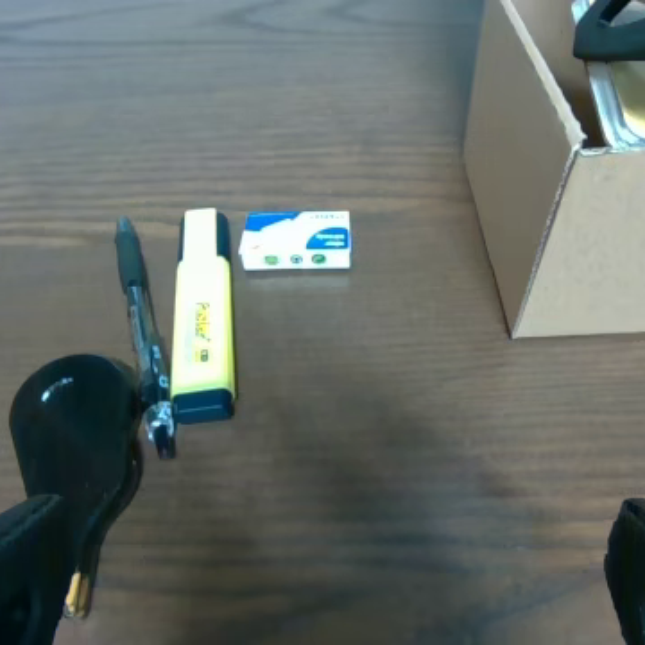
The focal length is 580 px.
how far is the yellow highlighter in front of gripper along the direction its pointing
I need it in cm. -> 15.2 cm.
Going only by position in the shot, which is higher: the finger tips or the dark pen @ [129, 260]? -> The dark pen @ [129, 260] is higher in the shot.
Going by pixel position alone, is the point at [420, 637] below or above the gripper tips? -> In the image, the point at [420, 637] is below the gripper tips.
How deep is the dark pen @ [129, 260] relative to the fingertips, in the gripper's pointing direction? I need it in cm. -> Close to 19.6 cm.
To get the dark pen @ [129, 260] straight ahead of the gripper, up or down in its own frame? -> Move the gripper down.
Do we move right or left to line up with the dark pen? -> Left, I think.
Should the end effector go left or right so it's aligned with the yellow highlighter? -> Left, no doubt.
